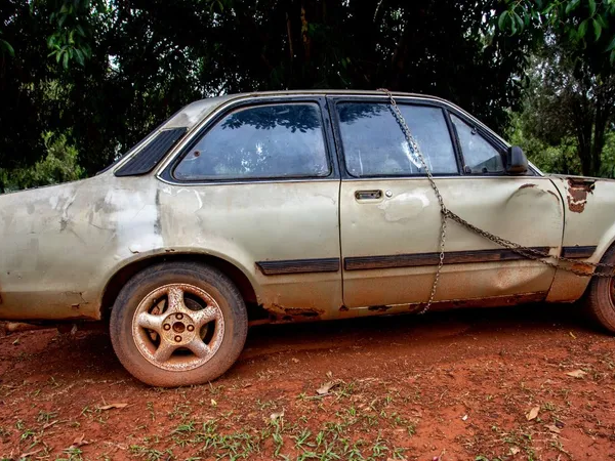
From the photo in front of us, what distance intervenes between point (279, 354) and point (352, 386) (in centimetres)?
73

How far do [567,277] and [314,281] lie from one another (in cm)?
182

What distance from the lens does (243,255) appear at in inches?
116

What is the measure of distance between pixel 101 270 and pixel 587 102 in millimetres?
16515

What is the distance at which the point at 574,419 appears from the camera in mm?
2437

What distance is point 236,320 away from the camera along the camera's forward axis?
2987 mm

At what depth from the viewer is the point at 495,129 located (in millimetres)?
7554

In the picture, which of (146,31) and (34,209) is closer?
(34,209)

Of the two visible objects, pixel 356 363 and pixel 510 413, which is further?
pixel 356 363

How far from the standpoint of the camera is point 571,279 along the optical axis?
340 cm

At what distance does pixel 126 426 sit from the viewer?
2561 millimetres

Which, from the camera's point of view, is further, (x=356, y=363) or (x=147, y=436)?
(x=356, y=363)

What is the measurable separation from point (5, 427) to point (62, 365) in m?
0.84

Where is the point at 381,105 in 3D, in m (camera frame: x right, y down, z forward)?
(0.51, -0.86, 3.35)

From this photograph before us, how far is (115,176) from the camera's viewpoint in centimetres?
299

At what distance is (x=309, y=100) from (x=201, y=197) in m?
0.98

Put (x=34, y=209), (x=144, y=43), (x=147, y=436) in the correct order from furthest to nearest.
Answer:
1. (x=144, y=43)
2. (x=34, y=209)
3. (x=147, y=436)

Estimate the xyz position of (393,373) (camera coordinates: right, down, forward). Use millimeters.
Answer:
(536, 893, 3048)

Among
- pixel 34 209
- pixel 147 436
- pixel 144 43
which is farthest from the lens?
pixel 144 43

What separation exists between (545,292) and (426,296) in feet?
2.98

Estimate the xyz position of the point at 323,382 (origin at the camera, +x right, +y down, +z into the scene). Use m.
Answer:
(0.10, 0.92, 2.97)

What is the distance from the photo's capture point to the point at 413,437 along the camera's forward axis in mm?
2332

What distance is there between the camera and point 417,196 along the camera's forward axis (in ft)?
10.3
